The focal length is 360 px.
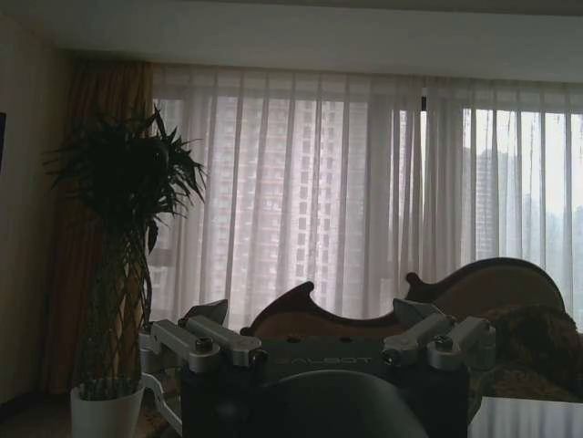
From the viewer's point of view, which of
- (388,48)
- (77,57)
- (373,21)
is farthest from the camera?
(77,57)

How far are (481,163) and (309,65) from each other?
1410 millimetres

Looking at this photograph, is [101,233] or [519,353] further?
[101,233]

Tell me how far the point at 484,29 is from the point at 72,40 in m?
2.371

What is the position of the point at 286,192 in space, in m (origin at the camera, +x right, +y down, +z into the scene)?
(-0.050, -0.212, 2.533)

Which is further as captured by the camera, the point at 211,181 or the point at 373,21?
the point at 211,181

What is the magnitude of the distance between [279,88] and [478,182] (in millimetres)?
1586

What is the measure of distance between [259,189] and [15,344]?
1753 millimetres

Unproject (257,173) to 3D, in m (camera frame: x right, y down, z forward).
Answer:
(-0.256, -0.349, 2.544)

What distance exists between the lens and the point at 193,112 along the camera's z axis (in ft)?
8.491

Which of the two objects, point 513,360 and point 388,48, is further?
point 388,48

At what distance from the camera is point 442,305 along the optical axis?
185.9cm

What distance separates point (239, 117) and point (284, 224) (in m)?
0.836

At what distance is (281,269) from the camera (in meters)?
2.486

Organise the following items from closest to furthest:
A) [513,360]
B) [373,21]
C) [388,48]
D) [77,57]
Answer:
[513,360]
[373,21]
[388,48]
[77,57]

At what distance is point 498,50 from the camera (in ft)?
6.757

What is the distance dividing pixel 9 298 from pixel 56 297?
0.263 metres

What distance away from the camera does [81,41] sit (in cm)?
219.3

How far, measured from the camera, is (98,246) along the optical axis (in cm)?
231.7

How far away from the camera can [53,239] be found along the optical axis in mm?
2351

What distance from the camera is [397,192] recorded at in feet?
8.339

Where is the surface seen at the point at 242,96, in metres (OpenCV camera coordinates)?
(-0.367, -0.916, 2.593)

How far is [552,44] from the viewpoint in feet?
6.432
